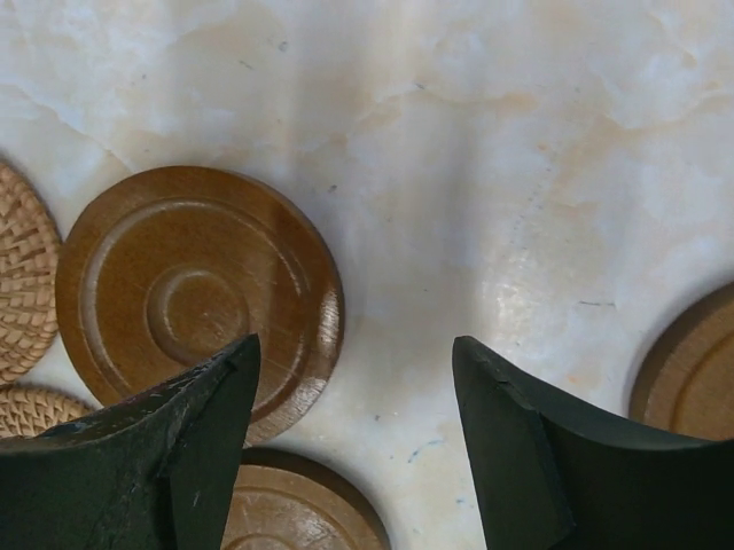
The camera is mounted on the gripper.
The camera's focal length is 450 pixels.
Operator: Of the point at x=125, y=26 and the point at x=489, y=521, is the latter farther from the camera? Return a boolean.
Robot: false
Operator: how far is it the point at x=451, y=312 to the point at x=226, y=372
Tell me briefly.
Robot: Looks like 8.6 cm.
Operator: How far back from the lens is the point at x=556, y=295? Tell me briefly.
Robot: Around 16.4 cm.
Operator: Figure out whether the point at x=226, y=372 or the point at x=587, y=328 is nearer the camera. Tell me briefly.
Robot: That would be the point at x=226, y=372.
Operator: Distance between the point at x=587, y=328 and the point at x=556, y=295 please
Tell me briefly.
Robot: That's roughly 1.7 cm.
